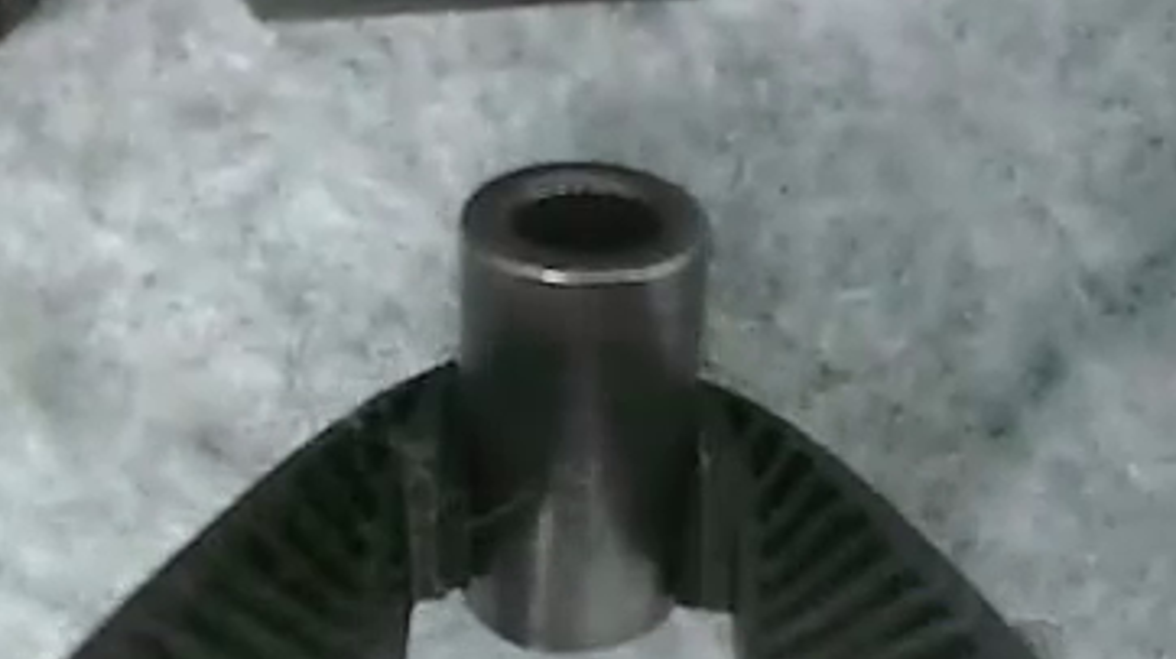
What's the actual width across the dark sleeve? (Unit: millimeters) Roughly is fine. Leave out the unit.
18
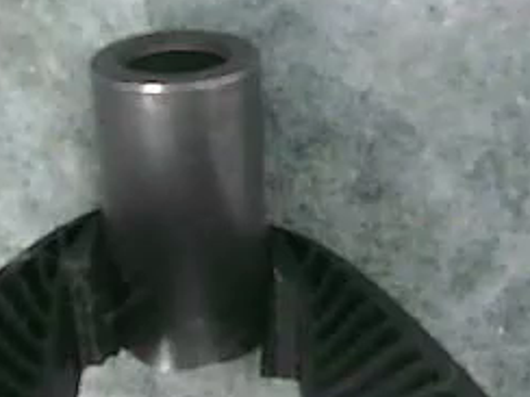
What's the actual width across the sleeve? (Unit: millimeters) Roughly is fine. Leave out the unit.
18
